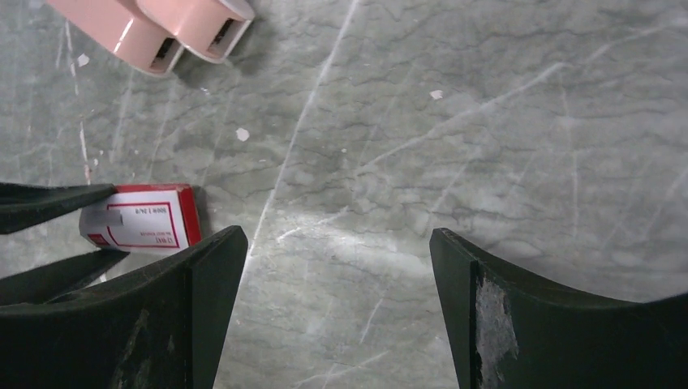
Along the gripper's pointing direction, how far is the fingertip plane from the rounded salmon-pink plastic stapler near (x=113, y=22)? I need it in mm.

That'd be 69 mm.

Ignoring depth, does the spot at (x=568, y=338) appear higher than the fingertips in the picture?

No.

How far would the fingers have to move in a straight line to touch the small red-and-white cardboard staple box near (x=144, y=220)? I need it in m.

That's about 0.118 m.

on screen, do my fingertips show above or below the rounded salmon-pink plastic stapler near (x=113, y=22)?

The fingertips appear below the rounded salmon-pink plastic stapler near (x=113, y=22) in the 2D image.

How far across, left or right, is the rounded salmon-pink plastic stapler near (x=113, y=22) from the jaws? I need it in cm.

Just about 9.5 cm left.

